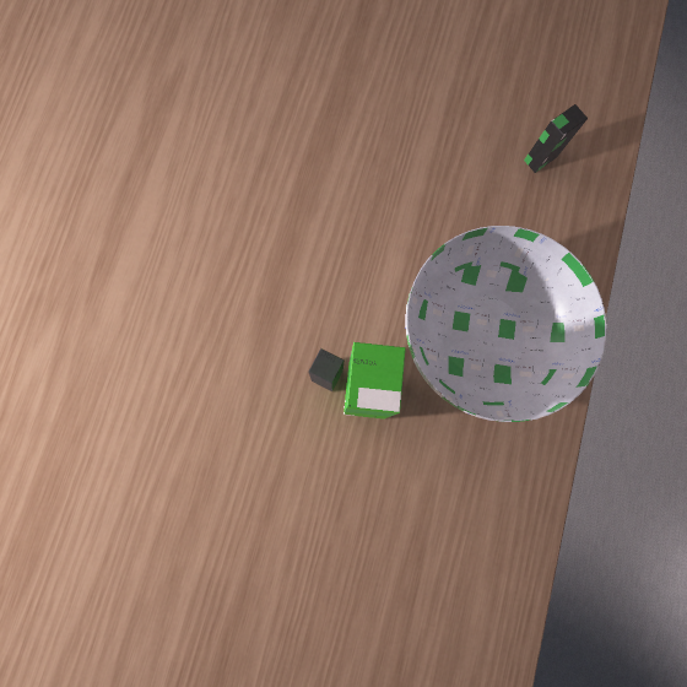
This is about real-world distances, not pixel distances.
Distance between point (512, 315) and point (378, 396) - 24 cm
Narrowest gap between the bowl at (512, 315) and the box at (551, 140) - 11 cm
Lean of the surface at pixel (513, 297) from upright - 55°
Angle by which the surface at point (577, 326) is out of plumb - 29°
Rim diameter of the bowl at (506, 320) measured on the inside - 19 cm
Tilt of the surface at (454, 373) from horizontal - 36°
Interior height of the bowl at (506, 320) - 8 cm
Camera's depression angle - 80°
